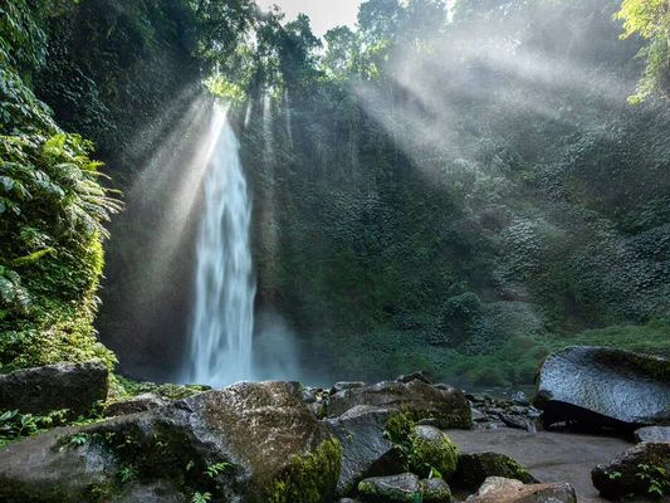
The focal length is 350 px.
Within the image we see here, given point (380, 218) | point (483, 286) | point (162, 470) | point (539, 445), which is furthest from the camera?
point (380, 218)

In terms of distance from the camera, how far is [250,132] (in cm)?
1798

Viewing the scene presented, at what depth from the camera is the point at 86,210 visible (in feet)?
14.6

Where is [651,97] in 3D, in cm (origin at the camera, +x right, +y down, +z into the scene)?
(1376, -668, 1515)

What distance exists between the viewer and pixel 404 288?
1733 cm

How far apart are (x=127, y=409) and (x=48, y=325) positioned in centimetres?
116

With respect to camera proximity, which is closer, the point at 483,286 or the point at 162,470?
the point at 162,470

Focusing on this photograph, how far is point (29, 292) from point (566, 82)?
24.7 meters

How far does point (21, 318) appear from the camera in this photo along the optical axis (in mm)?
3001

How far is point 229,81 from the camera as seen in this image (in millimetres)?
19653

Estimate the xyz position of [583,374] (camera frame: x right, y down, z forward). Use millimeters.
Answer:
(3501, 1724, 4912)

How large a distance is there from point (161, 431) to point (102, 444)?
255 mm

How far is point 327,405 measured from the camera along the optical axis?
4782 millimetres

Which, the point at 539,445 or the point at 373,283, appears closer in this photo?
the point at 539,445

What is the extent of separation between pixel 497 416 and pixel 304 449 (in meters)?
5.04

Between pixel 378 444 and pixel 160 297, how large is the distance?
39.8 feet

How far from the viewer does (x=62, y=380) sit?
2.50m

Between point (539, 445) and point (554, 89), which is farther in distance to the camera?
point (554, 89)

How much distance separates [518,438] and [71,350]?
200 inches

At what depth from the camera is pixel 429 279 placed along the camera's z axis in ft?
56.9

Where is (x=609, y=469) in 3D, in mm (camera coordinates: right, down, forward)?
(2006, 1596, 2555)

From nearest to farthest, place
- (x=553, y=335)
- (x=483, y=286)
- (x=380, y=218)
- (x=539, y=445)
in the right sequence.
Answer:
1. (x=539, y=445)
2. (x=553, y=335)
3. (x=483, y=286)
4. (x=380, y=218)

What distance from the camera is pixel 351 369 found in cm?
1413
